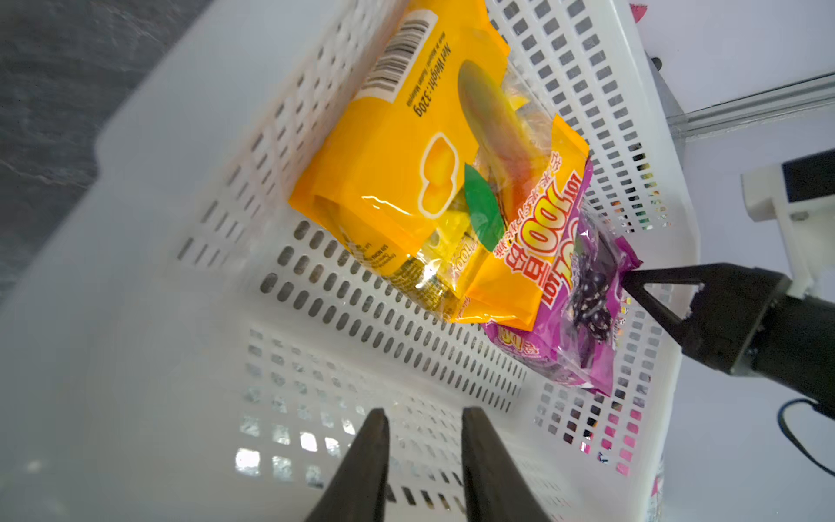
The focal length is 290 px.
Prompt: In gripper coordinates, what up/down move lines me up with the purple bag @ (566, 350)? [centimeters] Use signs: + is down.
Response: 6.0

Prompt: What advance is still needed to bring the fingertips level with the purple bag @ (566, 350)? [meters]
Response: 0.094

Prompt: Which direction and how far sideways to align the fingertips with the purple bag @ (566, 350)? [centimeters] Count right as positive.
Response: 10.3

